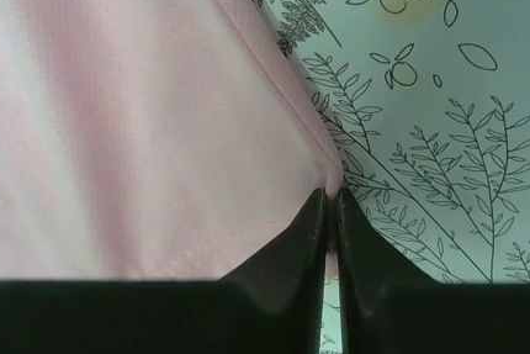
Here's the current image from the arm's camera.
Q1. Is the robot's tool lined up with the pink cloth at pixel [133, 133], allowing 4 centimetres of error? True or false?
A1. false

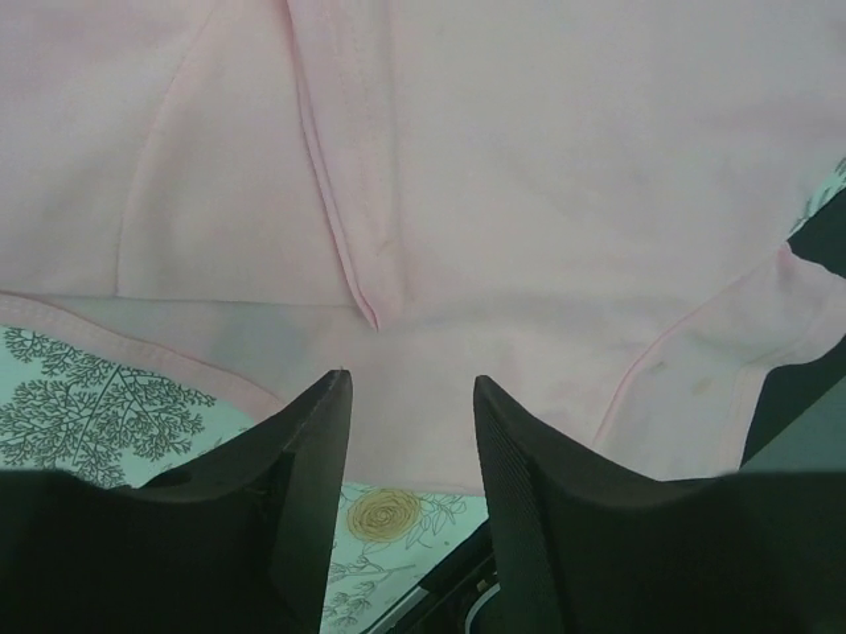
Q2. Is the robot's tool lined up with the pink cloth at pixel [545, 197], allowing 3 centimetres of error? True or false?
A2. false

